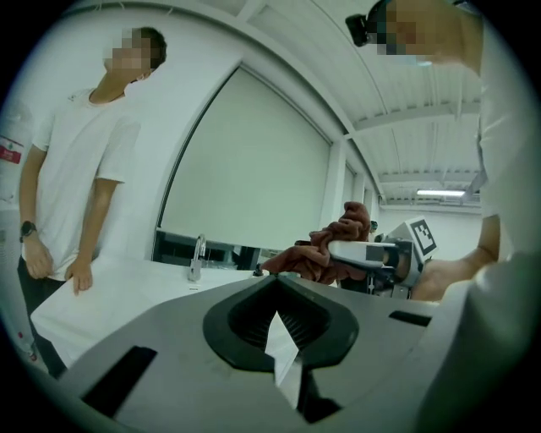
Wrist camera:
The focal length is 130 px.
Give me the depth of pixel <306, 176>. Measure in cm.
133.5 centimeters.
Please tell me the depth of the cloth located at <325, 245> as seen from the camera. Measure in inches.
6.4 inches.
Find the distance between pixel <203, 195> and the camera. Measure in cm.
75.9 centimeters.
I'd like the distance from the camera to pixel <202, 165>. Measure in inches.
29.2 inches.
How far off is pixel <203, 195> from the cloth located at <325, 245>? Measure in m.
0.808 meters.
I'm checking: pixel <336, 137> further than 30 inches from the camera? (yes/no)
Yes.
